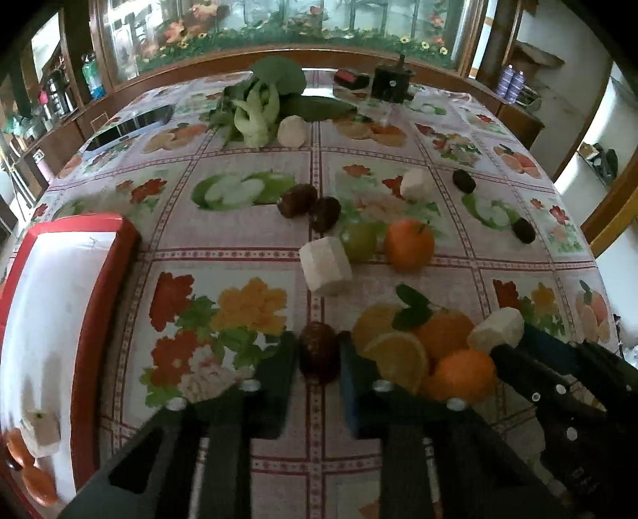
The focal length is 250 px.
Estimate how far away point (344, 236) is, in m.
0.142
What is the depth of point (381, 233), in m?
0.166
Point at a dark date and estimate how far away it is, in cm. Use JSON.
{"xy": [318, 351], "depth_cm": 11.0}
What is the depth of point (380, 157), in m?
0.215
